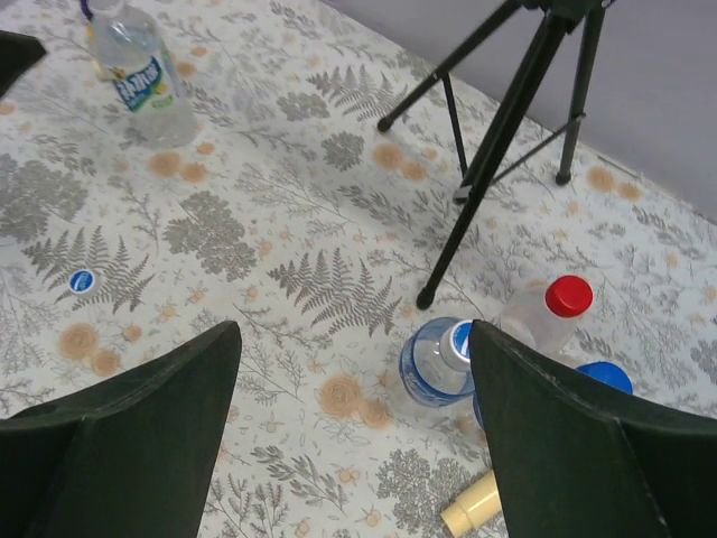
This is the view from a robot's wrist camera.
how far apart the surface at column 587, row 206 and the surface at column 115, row 405
Answer in meters. Answer: 0.615
Distance to the surface at column 159, row 87 exceeds distance to the surface at column 532, row 86 by how much in meters? Answer: 0.154
Depth reading at the surface at column 381, row 58 in meters? Answer: 0.649
whether the surface at column 587, row 206 is farther from the viewer than the surface at column 161, row 467
(Y/N) Answer: Y.
Tell me: the surface at column 61, row 137 or the surface at column 115, row 405, which is nearer the camera? Answer: surface at column 115, row 405
